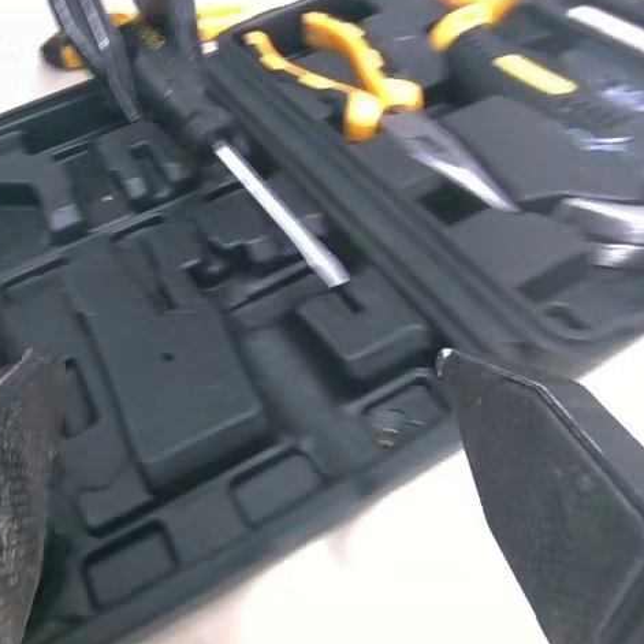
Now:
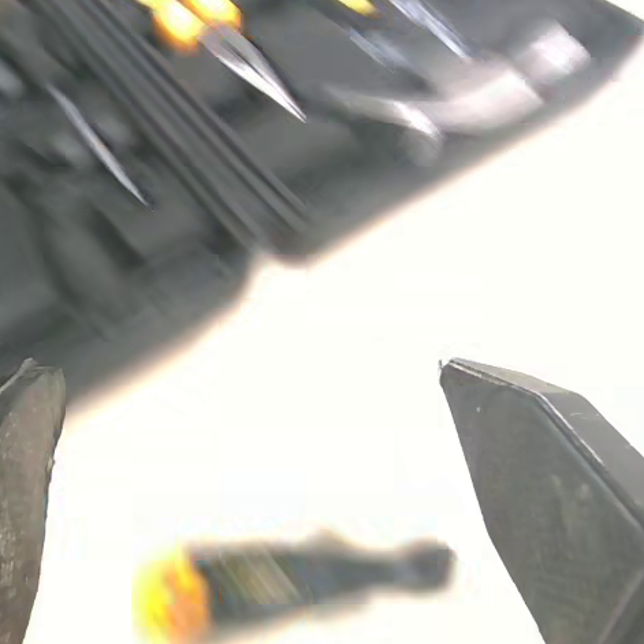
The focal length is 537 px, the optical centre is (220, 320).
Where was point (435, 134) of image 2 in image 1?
out of view
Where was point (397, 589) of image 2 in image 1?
out of view
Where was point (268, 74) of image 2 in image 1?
[475, 165]
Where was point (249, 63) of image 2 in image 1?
[451, 153]
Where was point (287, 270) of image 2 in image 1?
hidden
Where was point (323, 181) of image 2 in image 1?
[559, 288]
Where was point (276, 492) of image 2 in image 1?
out of view
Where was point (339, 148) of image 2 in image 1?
[572, 250]
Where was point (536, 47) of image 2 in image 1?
out of view
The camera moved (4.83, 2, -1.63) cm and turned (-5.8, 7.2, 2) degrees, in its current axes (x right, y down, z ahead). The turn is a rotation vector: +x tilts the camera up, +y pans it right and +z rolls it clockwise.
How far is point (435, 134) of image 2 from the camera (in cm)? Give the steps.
In image 1: out of view, so can't triangulate
Estimated depth ≈ 20.4 cm
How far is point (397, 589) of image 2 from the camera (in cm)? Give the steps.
In image 1: out of view, so can't triangulate
Estimated depth ≈ 13.9 cm
